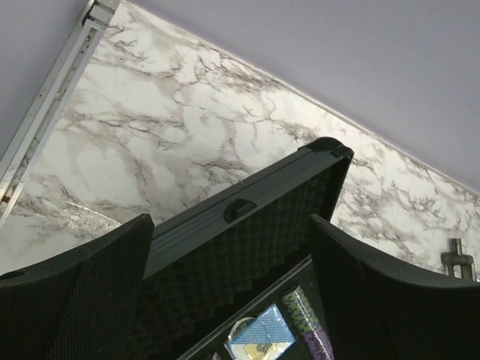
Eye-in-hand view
In this image, the black corner cap at <324, 144> sits on the gripper's right.
